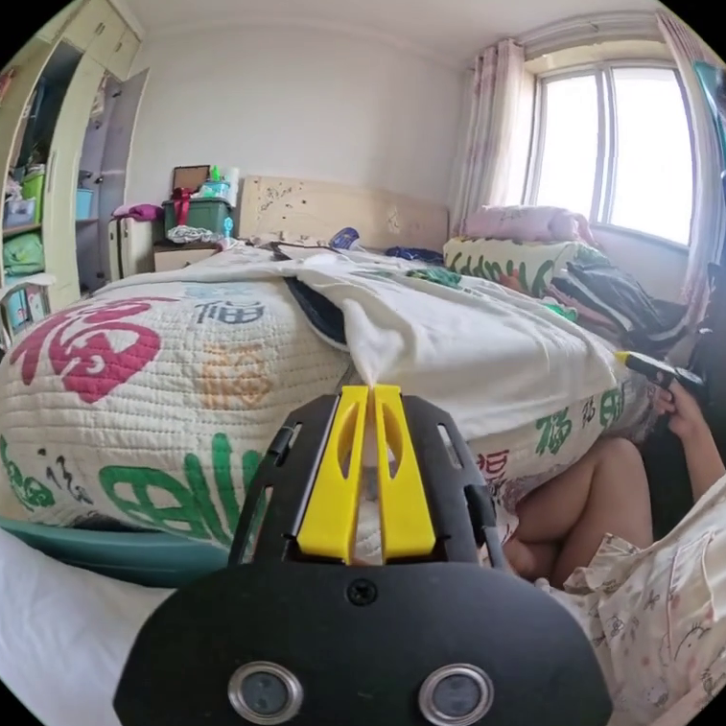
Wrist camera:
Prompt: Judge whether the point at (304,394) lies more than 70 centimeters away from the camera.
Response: no

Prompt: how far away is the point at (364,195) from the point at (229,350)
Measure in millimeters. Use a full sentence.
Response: Between the point at (229,350) and the point at (364,195), the distance is 3018 millimeters.

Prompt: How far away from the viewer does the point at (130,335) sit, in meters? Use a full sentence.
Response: Along the camera's viewing axis, the point at (130,335) is 0.254 meters out.

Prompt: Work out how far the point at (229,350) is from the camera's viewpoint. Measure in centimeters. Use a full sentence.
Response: In camera coordinates, the point at (229,350) has a depth of 30.3 centimeters.

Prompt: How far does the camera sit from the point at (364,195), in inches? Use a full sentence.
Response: The point at (364,195) is at a depth of 105.6 inches.

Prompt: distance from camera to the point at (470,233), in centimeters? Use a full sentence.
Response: The range from the camera to the point at (470,233) is 196.1 centimeters.

